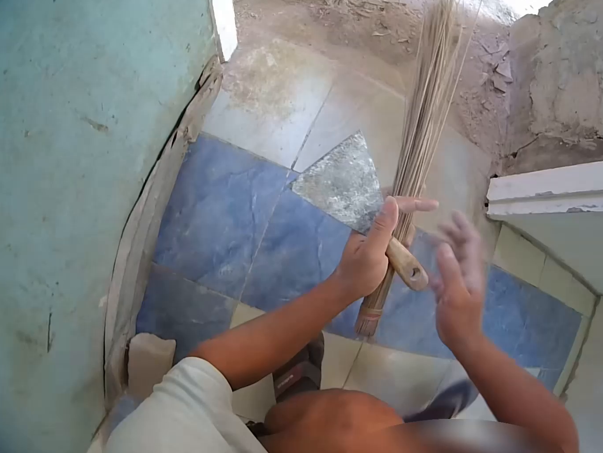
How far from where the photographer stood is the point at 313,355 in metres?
0.541

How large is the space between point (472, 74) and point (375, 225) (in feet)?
2.327

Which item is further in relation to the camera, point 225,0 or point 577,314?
point 577,314

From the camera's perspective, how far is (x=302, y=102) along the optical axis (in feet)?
1.874

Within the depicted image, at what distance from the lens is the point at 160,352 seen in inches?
18.05

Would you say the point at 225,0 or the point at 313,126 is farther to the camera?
the point at 313,126

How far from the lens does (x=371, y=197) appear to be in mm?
285

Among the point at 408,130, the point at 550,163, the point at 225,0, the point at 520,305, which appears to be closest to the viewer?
the point at 408,130

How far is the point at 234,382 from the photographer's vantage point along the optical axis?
320 millimetres

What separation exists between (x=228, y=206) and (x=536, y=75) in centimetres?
97.4

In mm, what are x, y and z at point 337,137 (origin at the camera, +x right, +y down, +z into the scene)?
(76, -196, 576)

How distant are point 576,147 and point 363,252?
603 mm

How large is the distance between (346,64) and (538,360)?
1.252 m

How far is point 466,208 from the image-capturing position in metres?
0.619

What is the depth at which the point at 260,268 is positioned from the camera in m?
0.563

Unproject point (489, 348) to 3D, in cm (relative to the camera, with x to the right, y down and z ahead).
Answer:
(20.8, 14.2, 23.2)

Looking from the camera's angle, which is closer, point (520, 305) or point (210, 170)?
point (210, 170)

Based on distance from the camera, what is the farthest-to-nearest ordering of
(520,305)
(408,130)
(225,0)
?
(520,305) → (225,0) → (408,130)

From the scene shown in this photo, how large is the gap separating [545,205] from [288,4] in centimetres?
81.8

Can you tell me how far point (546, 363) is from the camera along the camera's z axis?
67.5cm

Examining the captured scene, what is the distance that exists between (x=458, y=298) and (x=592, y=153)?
517 mm

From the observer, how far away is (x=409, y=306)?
0.593 metres

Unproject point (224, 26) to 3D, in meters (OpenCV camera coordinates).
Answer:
(-0.173, -0.397, 0.425)
